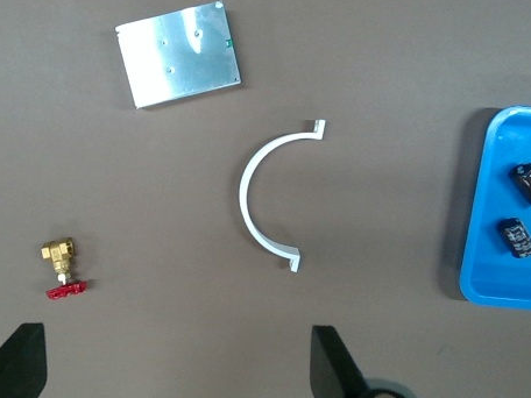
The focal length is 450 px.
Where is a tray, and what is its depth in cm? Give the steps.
Location: (524, 134)
Opposite edges: (517, 106), (517, 307)
Size in the image = 307 - 106 = 201 px
Actual size ~ 26.6 cm
Distance from the camera = focal length * actual size / size in the image = 450 * 26.6 / 201 = 59.6 cm
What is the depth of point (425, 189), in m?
0.60
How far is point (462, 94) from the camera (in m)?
0.58
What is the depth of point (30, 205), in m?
0.60
